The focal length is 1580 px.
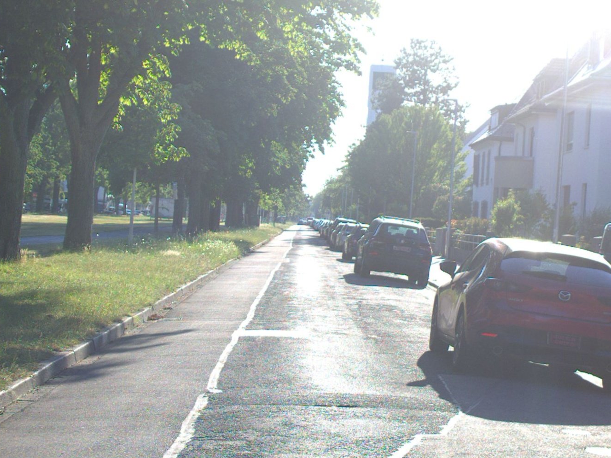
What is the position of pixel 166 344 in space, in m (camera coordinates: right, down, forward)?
(-1.68, 1.39, 19.03)

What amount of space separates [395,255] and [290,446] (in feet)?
101

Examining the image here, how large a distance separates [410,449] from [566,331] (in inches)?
203

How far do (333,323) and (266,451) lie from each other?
42.7 feet

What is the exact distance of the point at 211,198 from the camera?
7945 cm

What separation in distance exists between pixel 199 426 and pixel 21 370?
3241 mm

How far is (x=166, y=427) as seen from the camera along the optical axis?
11.4 meters

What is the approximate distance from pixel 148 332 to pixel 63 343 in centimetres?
450

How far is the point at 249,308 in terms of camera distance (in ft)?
86.8

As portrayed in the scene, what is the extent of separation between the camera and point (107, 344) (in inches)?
720

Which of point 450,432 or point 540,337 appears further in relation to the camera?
point 540,337

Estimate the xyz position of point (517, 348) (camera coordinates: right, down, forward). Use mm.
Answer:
(2093, 1172, 15587)

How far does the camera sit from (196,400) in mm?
13003

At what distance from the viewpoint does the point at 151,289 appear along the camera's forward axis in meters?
26.5

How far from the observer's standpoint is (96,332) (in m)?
18.2

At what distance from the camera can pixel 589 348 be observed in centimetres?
1522

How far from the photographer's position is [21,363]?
14606mm

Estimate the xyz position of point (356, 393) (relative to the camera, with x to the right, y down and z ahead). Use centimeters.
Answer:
(44, 143, 1377)

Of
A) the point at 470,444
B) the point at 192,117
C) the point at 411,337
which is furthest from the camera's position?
the point at 192,117

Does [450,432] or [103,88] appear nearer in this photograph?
[450,432]

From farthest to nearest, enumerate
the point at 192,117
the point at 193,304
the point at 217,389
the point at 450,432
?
the point at 192,117 > the point at 193,304 > the point at 217,389 > the point at 450,432

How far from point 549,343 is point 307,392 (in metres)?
2.90

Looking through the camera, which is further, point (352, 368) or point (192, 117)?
point (192, 117)
